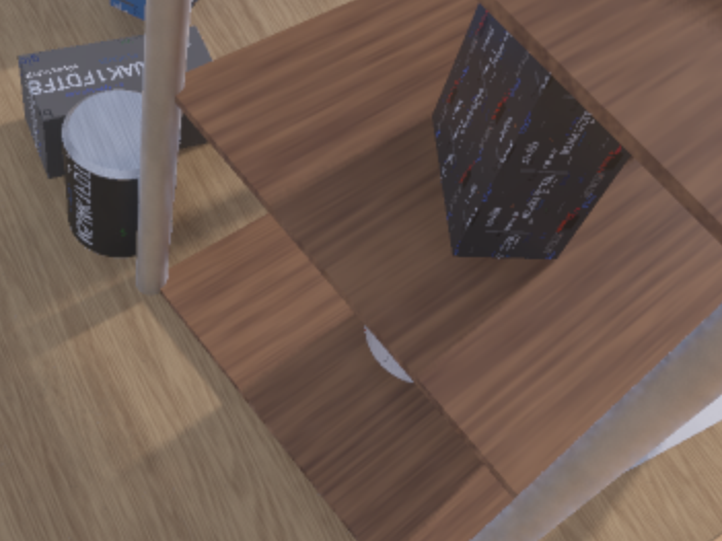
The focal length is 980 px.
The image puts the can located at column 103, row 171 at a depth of 648 millimetres.
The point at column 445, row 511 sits 686 millimetres from the camera.
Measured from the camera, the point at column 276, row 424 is 694 millimetres away.
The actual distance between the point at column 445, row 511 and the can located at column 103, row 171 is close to 323 millimetres.
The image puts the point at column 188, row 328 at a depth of 723 millimetres.
